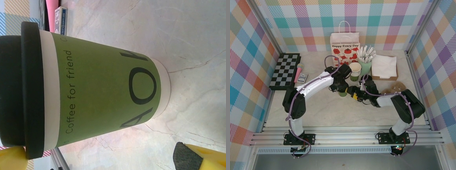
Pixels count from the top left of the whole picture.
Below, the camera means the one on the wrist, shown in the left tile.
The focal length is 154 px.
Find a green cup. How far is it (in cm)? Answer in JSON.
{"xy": [100, 90], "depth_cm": 8.7}
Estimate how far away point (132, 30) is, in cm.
17.0
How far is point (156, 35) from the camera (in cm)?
14.1
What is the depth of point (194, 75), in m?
0.11
